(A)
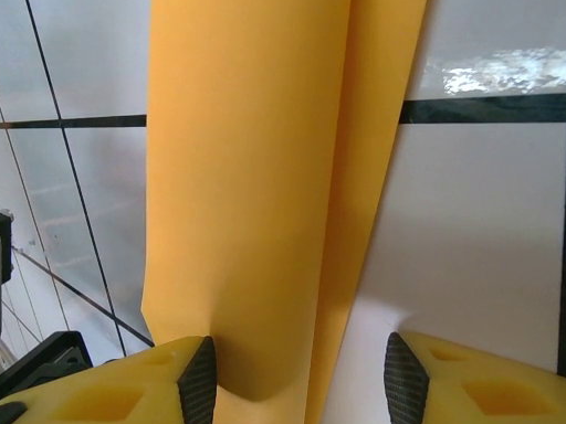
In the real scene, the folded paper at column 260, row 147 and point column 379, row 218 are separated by 2.8 cm, point to point.
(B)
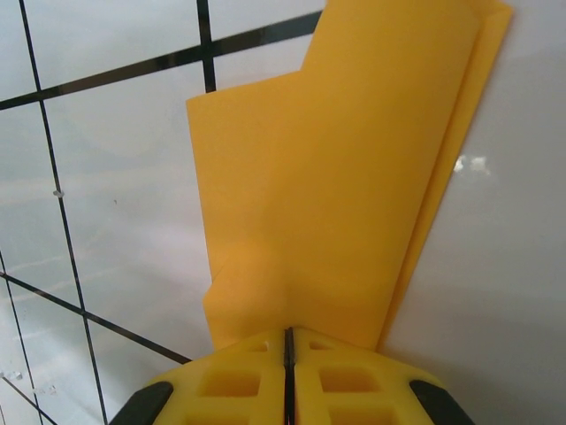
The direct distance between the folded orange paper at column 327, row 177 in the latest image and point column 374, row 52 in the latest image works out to 2.5 cm.
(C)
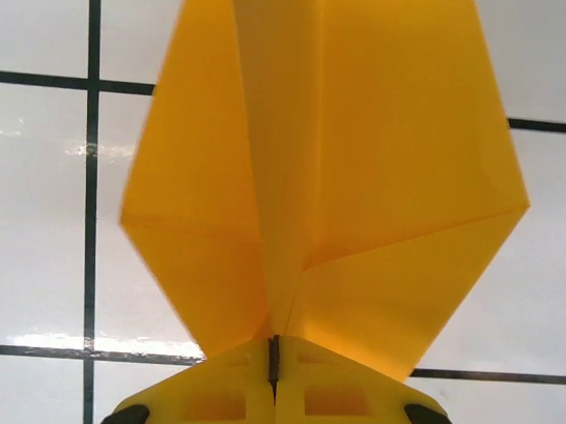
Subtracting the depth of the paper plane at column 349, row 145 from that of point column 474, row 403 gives 2.6 cm.
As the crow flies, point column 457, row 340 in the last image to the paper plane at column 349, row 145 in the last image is 9.0 cm.
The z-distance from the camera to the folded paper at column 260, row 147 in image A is 7.5 cm.
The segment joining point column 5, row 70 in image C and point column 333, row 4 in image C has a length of 11.3 cm.
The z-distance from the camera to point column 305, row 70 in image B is 7.2 cm.
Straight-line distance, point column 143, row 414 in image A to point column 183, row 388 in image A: 1.4 cm.
